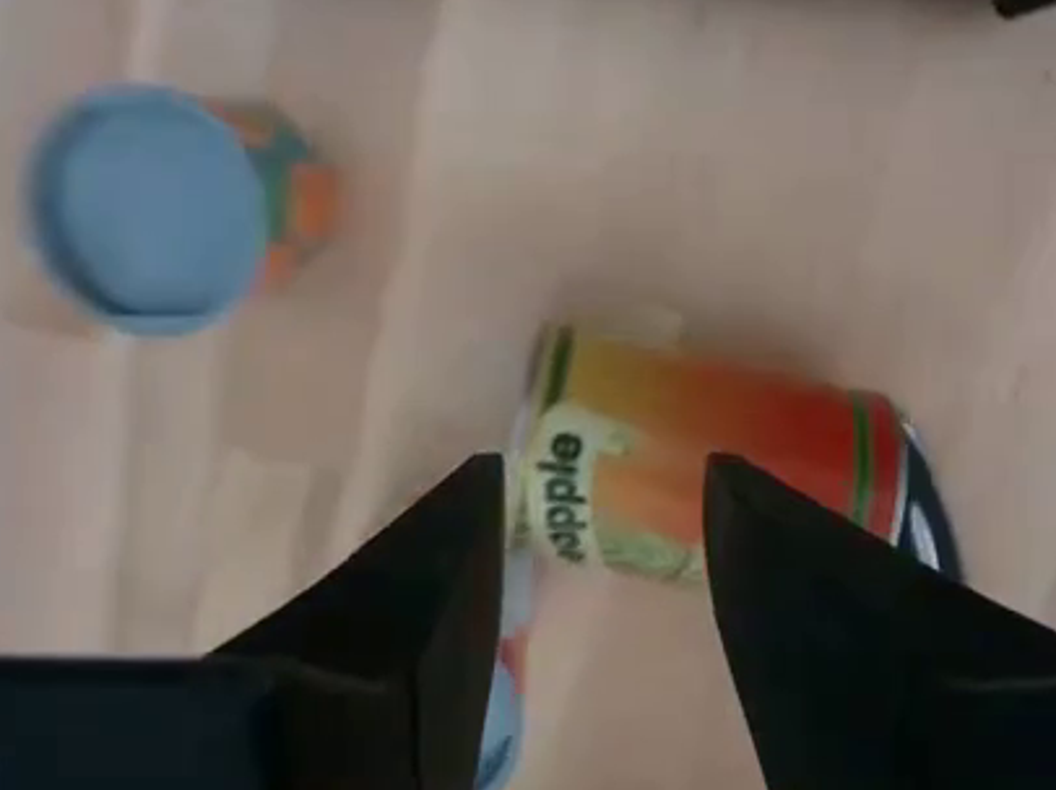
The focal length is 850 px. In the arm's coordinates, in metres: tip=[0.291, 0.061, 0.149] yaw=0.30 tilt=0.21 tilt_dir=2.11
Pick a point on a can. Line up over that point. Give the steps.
Can: at (638, 409)
Where the gripper would land: (585, 352)
Offset right in the image ≈ 0.014 m
Offset up in the image ≈ -0.013 m
Image right, in the arm's axes = (cos(yaw), sin(yaw)) = (cos(0.30), sin(0.30)) = (0.955, 0.296)
Image up, in the arm's axes = (-sin(yaw), cos(yaw)) = (-0.296, 0.955)
Move = offset right × image right + offset up × image up = 0.014 × (0.955, 0.296) + (-0.013) × (-0.296, 0.955) = (0.017, -0.008) m
Target = tip + move = (0.291, 0.061) + (0.017, -0.008) = (0.308, 0.053) m
Length of the move = √(0.017² + (-0.008)²) = 0.019 m
Lined up before moving (within 0.02 m)? 0.019 < 0.02, so yes
